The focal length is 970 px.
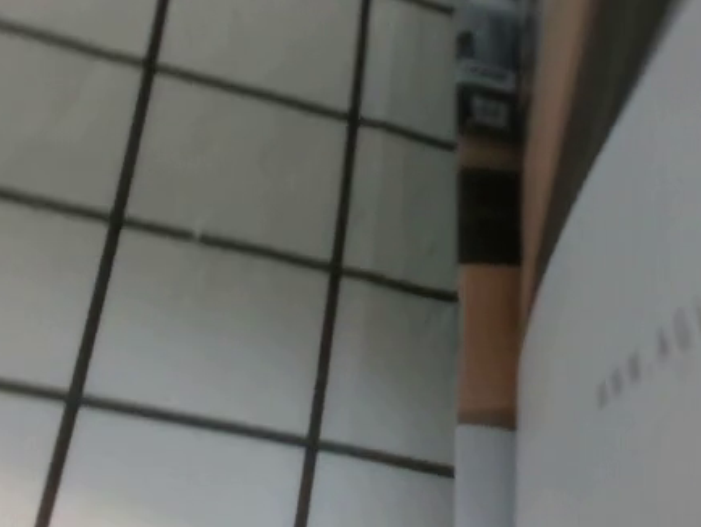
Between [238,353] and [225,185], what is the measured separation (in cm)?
4.4

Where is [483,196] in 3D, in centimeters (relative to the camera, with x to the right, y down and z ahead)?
(3.3, -1.7, 24.4)

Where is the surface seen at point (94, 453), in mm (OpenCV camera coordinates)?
(-54, 40, 209)

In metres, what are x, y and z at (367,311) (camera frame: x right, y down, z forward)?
(0.004, 0.012, 0.244)

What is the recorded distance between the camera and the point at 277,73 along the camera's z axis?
0.855 feet

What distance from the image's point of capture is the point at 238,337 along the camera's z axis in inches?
9.02

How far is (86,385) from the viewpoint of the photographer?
21.3 centimetres

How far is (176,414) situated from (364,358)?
0.157 feet

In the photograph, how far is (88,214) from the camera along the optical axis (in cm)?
22.8

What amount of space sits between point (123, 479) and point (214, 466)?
0.065 ft

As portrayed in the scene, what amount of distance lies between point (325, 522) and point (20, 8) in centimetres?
14.4

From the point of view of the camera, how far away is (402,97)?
27.1 cm

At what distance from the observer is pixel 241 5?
0.265 metres

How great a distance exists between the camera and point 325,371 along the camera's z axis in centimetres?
23.4

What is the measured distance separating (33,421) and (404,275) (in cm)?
9.6

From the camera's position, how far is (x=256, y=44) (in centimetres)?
26.2

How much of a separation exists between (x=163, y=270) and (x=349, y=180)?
0.056 metres

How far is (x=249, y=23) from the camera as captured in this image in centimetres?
26.4
